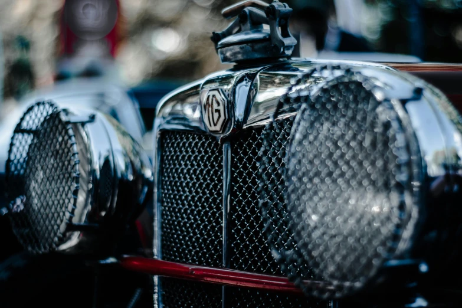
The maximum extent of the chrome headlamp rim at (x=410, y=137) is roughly 21 cm.
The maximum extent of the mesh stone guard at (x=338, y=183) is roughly 22 cm.
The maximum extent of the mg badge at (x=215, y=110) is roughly 5 cm.
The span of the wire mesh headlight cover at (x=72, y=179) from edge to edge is 18 cm.
